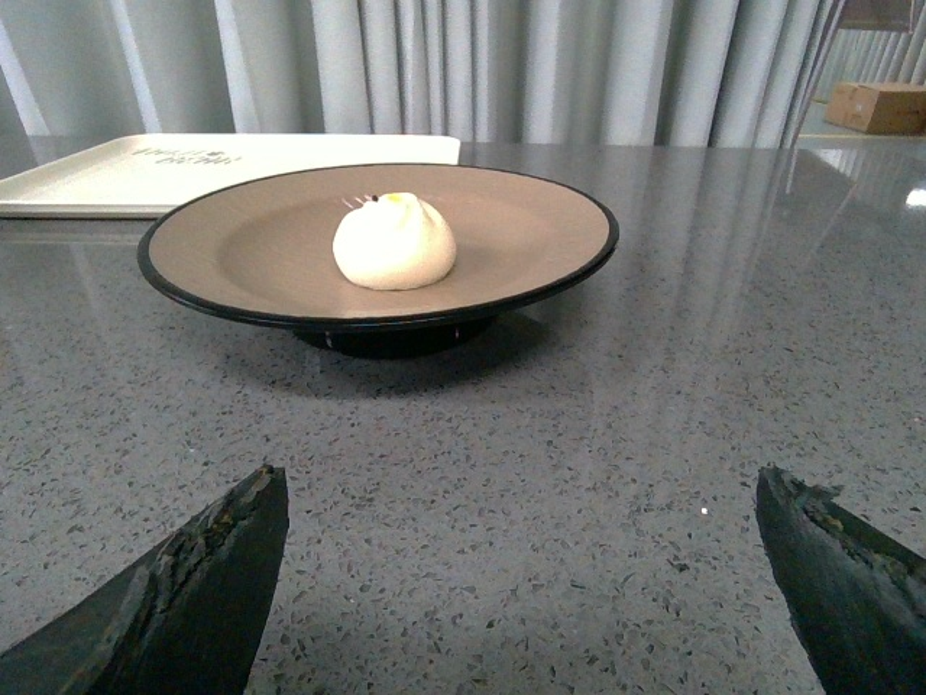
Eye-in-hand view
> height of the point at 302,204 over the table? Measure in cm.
4.1
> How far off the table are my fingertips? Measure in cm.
6.7
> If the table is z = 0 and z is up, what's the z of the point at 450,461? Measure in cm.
0.0
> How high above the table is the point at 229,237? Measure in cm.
4.0
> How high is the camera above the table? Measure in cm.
13.8
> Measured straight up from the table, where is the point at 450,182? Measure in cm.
4.5
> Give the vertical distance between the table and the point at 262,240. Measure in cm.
3.4
